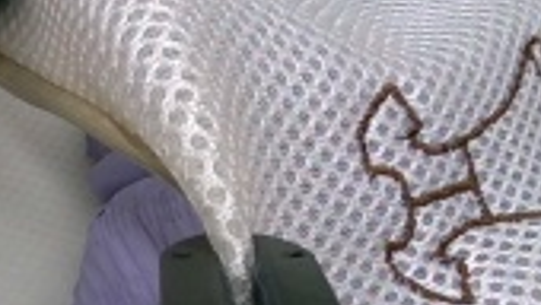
What's the depth of the brown stitched emblem near <491, 182> in this frame? -> 7.3 inches
The spot at <367, 249> and the spot at <393, 71>: which is further from the camera? -> the spot at <393, 71>
Give me the depth of the spot at <494, 192>. -> 7.2 inches
is the spot at <399, 290> behind the spot at <141, 1> depth-wise -> yes
how far away is the spot at <504, 163> from the camera in this shot -> 7.5 inches
